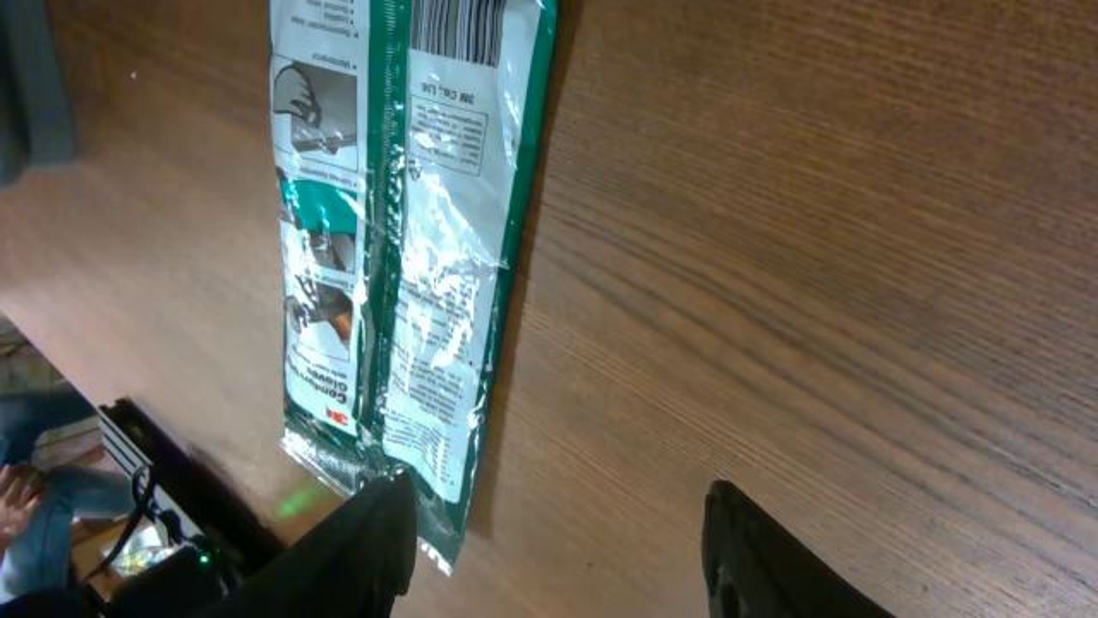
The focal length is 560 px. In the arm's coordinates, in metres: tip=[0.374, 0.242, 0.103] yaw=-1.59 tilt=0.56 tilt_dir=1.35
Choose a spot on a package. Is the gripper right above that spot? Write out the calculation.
Package: pixel (409, 78)
Spot straight below the gripper: (723, 321)
Gap right in the picture ~ -0.120 m
Gap up in the picture ~ 0.079 m
Picture right, in the arm's axes = (cos(yaw), sin(yaw)) = (cos(-1.59), sin(-1.59)) = (-0.019, -1.000)
Picture up, in the arm's axes = (-sin(yaw), cos(yaw)) = (1.000, -0.019)
Move = gap right * picture right + gap up * picture up = -0.120 * (-0.019, -1.000) + 0.079 * (1.000, -0.019) = (0.081, 0.118) m
New position = tip + move = (0.374, 0.242) + (0.081, 0.118) = (0.455, 0.360) m
Length of the move = sqrt(0.081**2 + 0.118**2) = 0.143 m
Lined up (within 0.02 m)? 0.143 >= 0.02, so no
